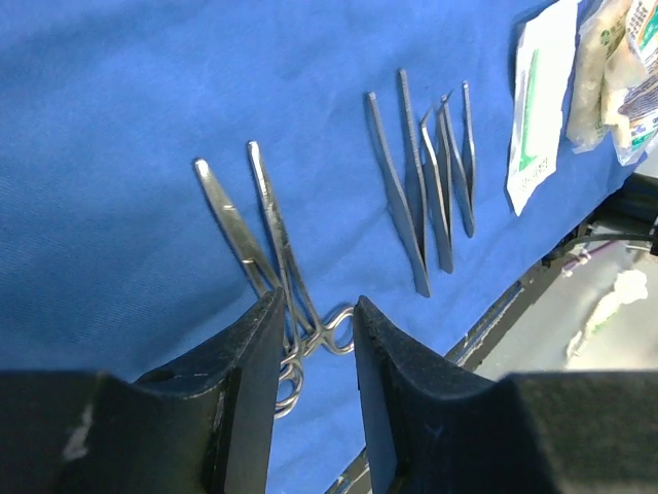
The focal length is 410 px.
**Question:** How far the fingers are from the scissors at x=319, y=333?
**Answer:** 2.2 inches

